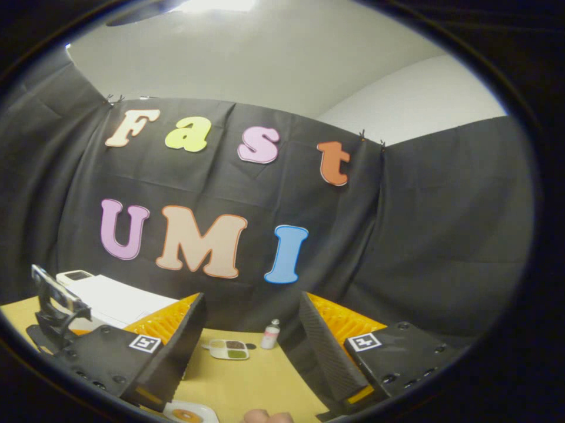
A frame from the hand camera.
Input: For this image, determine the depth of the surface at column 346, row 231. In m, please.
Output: Around 0.920 metres.
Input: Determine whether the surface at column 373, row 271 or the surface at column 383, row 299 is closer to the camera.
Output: The surface at column 383, row 299.
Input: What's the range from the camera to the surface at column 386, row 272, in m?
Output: Around 0.765 metres.
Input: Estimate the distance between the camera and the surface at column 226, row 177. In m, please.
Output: Around 0.812 metres.
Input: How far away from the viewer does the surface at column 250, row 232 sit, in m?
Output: Around 0.816 metres.
